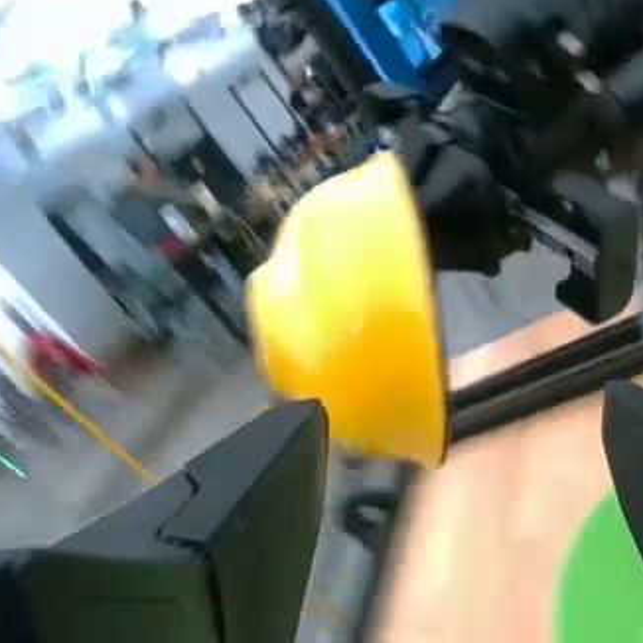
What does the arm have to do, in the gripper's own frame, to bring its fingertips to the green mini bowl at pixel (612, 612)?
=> Right 2.5 in, then down 4.8 in, then forward 2.8 in.
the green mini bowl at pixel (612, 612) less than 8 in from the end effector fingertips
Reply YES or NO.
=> YES.
